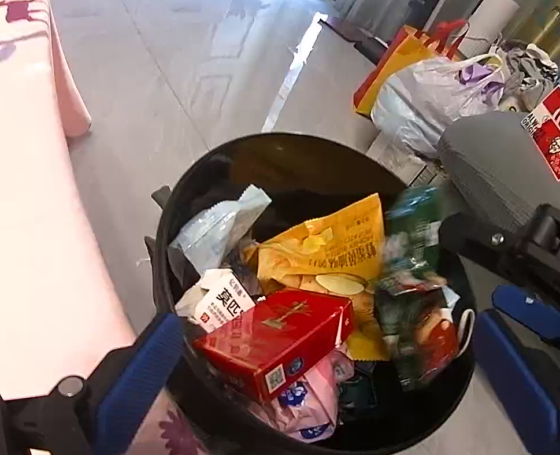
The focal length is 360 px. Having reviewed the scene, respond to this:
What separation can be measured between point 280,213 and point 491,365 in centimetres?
22.8

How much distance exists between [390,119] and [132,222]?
678mm

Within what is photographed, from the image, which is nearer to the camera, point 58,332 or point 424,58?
point 58,332

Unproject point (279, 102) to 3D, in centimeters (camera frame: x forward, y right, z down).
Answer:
(107.2, -0.8, -39.4)

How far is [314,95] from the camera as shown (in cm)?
117.6

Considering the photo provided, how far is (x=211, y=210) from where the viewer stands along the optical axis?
0.230m

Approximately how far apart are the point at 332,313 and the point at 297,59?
1.321 metres

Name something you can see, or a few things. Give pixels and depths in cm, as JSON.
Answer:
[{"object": "yellow chip bag", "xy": [329, 255], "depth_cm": 28.4}, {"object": "pale blue wrapper", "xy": [225, 223], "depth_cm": 23.2}, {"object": "grey sofa", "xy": [490, 165], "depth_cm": 51.6}, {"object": "black bin", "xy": [403, 419], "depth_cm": 20.6}, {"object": "red box", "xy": [277, 350], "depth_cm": 17.6}, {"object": "green bag", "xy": [415, 269], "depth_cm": 19.6}]

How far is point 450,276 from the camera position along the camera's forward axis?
0.827 ft

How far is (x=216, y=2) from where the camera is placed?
1409 millimetres

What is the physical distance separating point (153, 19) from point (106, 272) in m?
1.315

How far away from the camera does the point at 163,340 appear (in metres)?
0.099

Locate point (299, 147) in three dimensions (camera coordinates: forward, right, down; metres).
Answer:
(0.261, 0.014, -0.060)

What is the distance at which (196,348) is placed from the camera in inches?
7.39

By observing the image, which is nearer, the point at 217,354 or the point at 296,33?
the point at 217,354

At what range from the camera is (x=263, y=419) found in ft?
0.632

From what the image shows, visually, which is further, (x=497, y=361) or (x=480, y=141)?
(x=480, y=141)

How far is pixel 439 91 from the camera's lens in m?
0.758
